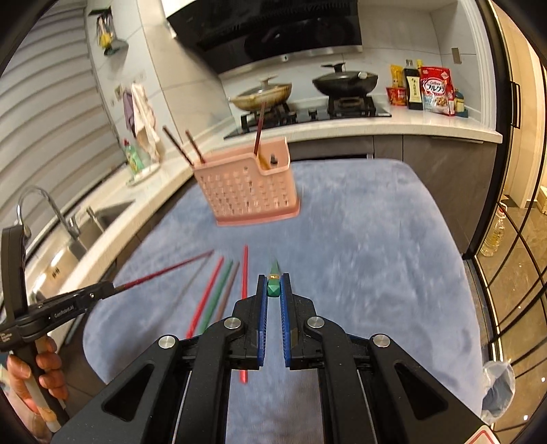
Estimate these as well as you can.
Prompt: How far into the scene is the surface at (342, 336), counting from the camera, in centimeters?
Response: Close to 6.4cm.

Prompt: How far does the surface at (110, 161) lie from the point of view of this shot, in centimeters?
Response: 87.8cm, roughly.

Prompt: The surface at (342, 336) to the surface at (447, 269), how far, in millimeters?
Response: The distance is about 287mm.

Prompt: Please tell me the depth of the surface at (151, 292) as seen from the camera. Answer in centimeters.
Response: Estimated at 34.2cm.

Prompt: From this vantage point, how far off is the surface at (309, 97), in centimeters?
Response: Somewhere near 109.5cm.

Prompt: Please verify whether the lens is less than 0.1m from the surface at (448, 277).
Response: no

